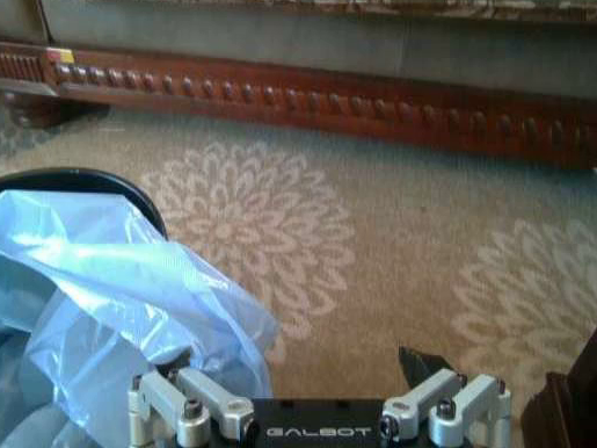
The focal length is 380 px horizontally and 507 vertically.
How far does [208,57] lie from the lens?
68.8 centimetres

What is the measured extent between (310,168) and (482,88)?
32.0 cm

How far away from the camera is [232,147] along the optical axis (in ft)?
2.656

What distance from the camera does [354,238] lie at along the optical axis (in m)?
0.644

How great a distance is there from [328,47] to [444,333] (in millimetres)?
383

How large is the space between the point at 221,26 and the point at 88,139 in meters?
0.399

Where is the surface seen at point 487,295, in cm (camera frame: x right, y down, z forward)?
(28.1, 8.0, 57.0)

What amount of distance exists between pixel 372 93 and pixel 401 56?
2.46 inches

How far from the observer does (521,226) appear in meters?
0.663

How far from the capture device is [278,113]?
0.694m

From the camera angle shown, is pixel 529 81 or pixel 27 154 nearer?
pixel 529 81

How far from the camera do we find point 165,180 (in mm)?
740

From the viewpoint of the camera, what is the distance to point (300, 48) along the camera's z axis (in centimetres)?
64.7

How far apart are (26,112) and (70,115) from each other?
0.089 metres

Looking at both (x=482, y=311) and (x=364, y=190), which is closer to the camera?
(x=482, y=311)

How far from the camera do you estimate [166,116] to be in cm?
89.3

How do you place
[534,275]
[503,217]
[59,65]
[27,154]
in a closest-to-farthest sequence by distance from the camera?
[534,275] < [503,217] < [59,65] < [27,154]

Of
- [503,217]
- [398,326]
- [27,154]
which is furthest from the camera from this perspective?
[27,154]

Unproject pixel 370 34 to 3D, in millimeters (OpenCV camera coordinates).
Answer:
(114, -227, 613)

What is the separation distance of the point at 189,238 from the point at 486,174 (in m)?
0.571

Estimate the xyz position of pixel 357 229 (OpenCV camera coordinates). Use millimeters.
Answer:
(101, 7, 657)

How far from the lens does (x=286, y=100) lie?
0.681 m

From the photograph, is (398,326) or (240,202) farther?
(240,202)
